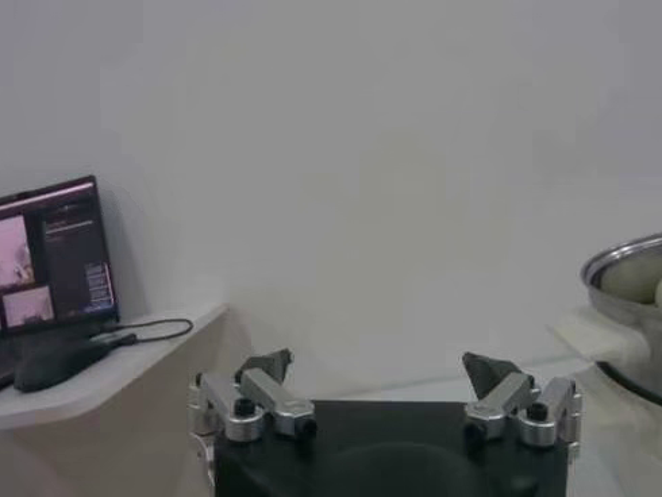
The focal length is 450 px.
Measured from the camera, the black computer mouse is 492 millimeters away.
